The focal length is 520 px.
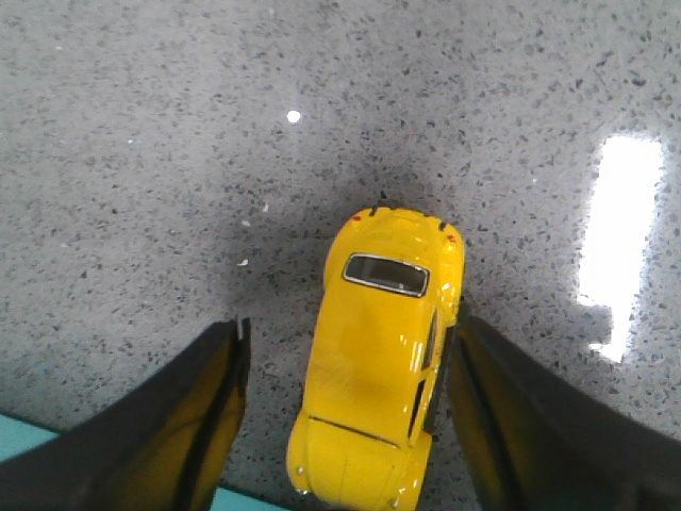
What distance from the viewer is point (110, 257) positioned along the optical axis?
226 millimetres

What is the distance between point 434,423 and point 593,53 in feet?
0.448

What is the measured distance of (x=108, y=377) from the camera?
8.93 inches

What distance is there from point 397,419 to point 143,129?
155mm

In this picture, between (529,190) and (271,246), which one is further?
(271,246)

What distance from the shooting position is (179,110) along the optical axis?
0.707 feet

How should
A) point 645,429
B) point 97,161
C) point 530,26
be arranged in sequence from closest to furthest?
point 645,429
point 530,26
point 97,161

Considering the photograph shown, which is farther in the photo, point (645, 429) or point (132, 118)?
point (132, 118)

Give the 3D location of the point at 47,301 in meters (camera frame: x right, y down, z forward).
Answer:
(-0.131, 0.031, 0.235)

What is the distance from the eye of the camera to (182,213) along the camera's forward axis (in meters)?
0.216

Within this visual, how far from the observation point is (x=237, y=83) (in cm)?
20.8

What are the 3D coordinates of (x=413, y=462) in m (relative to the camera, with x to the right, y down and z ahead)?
(0.023, 0.074, 0.168)

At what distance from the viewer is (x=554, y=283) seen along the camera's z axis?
0.178 meters

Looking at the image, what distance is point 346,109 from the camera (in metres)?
0.196

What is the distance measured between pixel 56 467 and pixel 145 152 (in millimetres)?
175

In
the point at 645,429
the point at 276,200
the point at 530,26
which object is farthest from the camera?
the point at 276,200

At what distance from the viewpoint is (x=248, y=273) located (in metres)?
0.208

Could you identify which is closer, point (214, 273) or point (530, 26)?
point (530, 26)

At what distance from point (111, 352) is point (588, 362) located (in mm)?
189

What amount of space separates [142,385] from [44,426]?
191 millimetres

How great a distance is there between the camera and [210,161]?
0.212 metres

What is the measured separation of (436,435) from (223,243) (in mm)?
109

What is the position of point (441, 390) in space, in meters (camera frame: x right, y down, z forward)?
(0.035, 0.055, 0.182)
